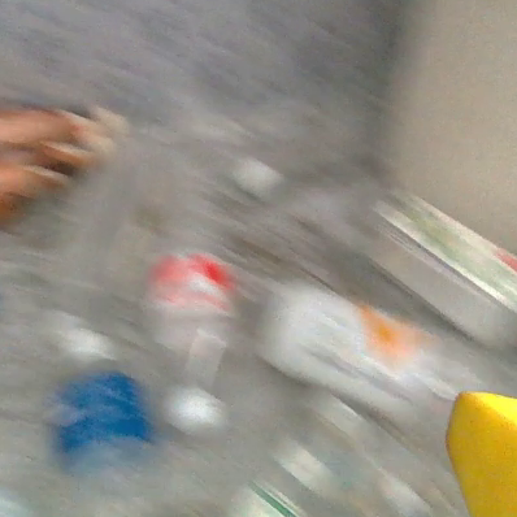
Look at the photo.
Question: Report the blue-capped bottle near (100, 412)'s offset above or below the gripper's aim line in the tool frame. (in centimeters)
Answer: 16.9 cm down

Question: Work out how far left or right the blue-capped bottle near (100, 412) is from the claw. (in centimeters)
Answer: 6.0 cm left

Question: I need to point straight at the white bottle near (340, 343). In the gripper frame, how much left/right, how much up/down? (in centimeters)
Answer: 9.6 cm right / 14.0 cm down

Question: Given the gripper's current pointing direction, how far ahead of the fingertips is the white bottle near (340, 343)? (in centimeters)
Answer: 20.6 cm

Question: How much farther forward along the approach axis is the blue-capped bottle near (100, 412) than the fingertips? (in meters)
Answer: 0.172 m

